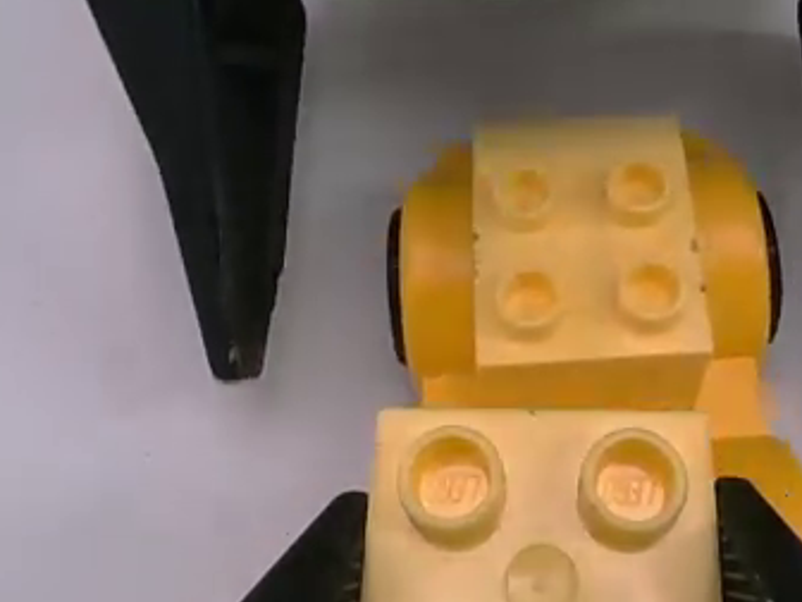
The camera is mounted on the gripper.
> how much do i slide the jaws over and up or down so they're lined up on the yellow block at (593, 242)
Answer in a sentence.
To face the yellow block at (593, 242) head-on, the hand should translate 7 mm to the right and 10 mm up.
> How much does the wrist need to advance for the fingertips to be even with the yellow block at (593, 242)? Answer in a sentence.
Along where the gripper points, the separation between its tips and the yellow block at (593, 242) is 45 mm.
